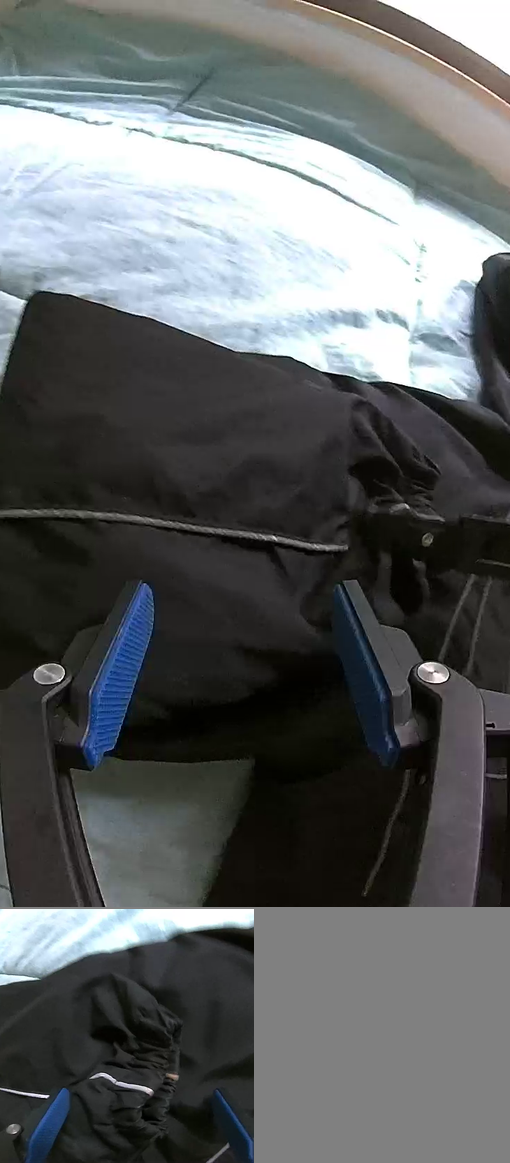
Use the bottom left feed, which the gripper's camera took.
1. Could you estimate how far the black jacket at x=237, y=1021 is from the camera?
106 mm
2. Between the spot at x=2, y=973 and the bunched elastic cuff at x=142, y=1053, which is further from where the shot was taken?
The spot at x=2, y=973
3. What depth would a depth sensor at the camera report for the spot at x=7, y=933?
339 mm
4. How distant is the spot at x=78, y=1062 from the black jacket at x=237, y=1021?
102 mm
